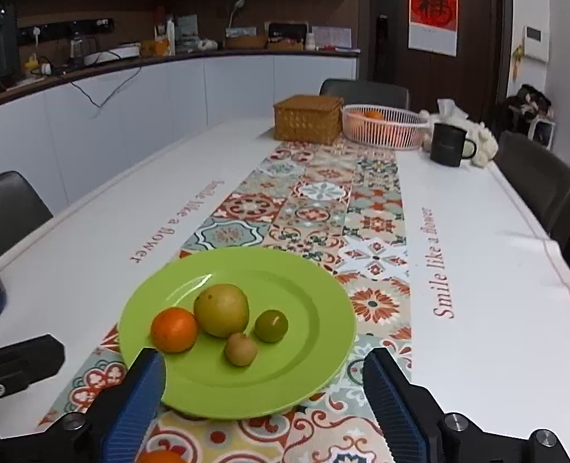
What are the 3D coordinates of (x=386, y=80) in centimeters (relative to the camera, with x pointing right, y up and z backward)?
(68.8, 102.3, -209.4)

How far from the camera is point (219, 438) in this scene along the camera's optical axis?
216 mm

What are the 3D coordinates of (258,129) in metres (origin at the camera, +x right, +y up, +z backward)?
(-0.077, 0.308, -1.003)

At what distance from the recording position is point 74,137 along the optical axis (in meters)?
1.045

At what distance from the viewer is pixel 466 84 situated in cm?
194.7

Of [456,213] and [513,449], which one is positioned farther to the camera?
[456,213]

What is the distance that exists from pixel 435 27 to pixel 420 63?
0.291 meters

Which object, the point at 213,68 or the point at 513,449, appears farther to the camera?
the point at 213,68

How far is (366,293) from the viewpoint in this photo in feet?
1.200

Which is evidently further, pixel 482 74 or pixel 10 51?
pixel 482 74

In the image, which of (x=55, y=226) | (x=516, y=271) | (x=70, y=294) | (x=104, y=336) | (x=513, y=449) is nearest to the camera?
(x=513, y=449)

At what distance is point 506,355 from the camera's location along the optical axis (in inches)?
11.01

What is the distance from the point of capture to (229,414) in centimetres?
21.5

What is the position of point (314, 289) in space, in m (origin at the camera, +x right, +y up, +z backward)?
(0.030, -0.059, -0.344)

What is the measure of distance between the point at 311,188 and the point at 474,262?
1.011 ft

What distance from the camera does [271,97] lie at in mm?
1890

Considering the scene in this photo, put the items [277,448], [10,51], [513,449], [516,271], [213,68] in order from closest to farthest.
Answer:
[513,449] < [277,448] < [516,271] < [10,51] < [213,68]

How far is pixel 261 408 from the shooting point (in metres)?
0.220

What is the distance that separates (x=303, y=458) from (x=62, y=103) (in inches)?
49.21

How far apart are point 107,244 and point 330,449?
399mm

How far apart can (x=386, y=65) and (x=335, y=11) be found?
0.502m

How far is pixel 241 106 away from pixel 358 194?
157.4 centimetres

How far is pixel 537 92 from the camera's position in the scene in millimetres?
1546
